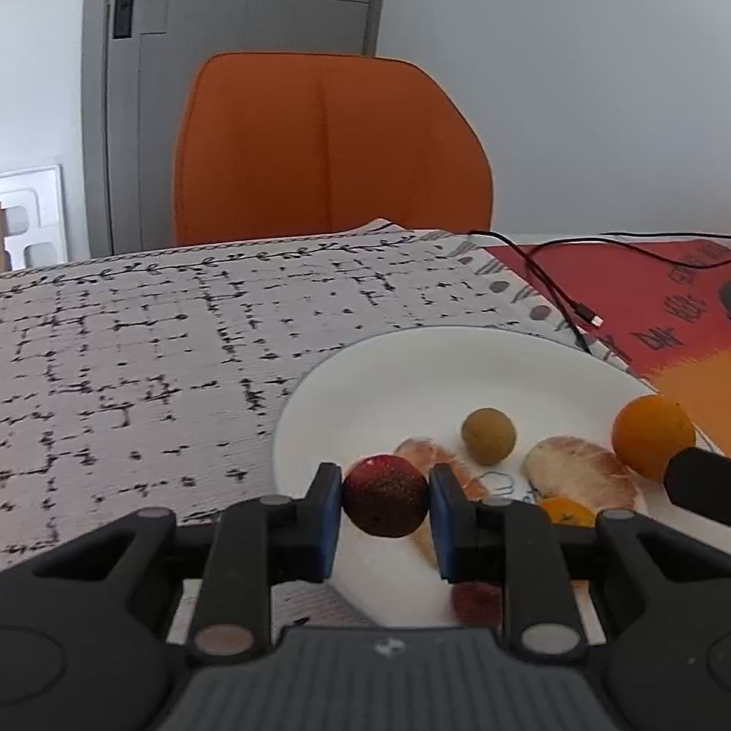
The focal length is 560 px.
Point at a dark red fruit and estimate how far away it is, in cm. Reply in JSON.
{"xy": [387, 498], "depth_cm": 13.4}
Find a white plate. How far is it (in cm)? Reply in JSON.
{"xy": [391, 387], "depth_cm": 27.7}
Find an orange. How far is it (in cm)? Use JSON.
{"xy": [653, 427], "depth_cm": 22.8}
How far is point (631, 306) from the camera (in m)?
0.48
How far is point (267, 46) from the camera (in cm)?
143.2
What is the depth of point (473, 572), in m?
0.10
